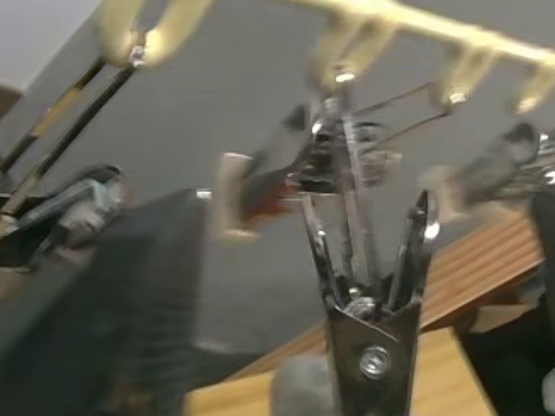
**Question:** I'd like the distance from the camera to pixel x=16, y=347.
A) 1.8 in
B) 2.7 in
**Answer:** B) 2.7 in

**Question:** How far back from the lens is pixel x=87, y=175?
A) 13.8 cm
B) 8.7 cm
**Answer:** A) 13.8 cm

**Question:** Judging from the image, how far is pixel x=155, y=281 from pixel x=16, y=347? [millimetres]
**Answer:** 15 mm

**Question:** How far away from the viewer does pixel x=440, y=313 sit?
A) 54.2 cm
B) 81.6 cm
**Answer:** A) 54.2 cm

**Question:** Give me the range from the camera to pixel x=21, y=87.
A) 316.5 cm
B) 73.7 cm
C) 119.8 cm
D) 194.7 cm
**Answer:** C) 119.8 cm

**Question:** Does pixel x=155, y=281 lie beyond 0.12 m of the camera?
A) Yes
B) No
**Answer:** B) No

